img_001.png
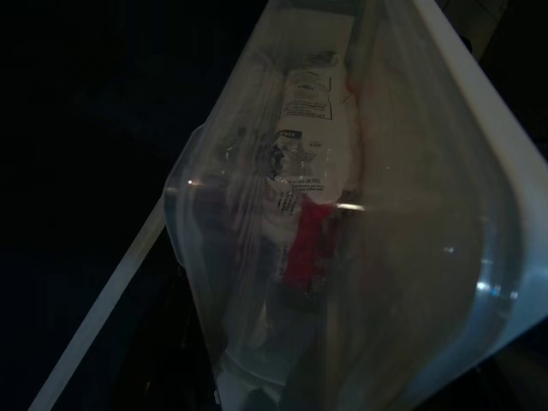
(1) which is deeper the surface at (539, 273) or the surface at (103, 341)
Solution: The surface at (103, 341) is the more distant one.
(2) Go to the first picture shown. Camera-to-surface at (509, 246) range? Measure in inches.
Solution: Its depth is about 3.3 in.
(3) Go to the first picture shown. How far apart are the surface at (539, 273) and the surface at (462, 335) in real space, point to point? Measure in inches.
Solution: The distance is about 0.9 in.
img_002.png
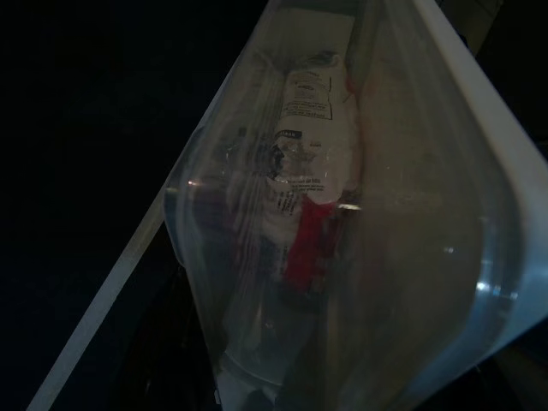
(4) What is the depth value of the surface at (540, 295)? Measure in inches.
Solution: I'd estimate 3.9 in.
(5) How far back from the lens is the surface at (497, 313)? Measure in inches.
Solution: 4.0 in or so.
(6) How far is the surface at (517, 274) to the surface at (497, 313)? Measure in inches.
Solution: 0.5 in or so.
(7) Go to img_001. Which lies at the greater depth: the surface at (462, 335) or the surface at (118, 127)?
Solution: Looks like the surface at (118, 127).
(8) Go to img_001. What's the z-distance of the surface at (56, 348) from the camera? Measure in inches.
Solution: The surface at (56, 348) sits about 22.2 in away.
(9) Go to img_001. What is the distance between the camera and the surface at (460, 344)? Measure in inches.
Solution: Maybe 3.5 in.
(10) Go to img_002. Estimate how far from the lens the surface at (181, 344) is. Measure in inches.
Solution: That's 2.8 in.
